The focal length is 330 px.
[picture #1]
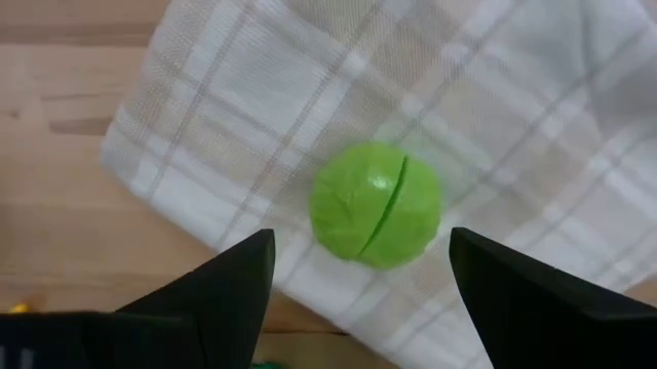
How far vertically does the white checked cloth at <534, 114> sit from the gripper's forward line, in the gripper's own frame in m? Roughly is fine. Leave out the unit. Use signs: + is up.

0.04

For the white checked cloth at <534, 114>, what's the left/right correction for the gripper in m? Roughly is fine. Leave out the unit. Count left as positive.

-0.07

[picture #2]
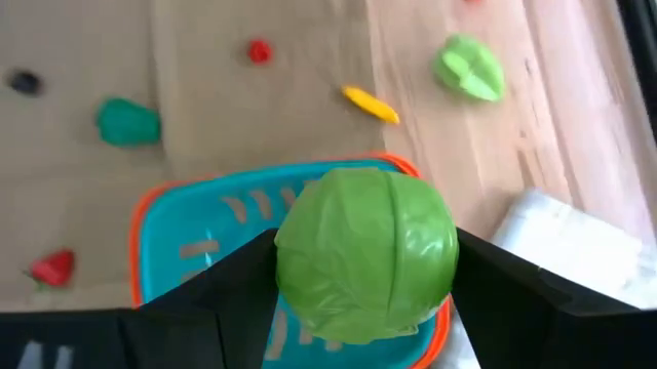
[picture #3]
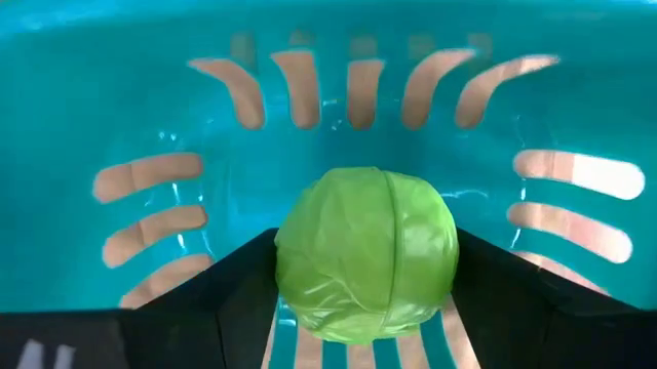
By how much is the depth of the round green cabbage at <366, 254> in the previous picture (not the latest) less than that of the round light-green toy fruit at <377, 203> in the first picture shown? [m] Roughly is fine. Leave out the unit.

0.04

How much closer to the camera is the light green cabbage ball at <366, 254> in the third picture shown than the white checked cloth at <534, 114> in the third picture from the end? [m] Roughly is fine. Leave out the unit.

0.05

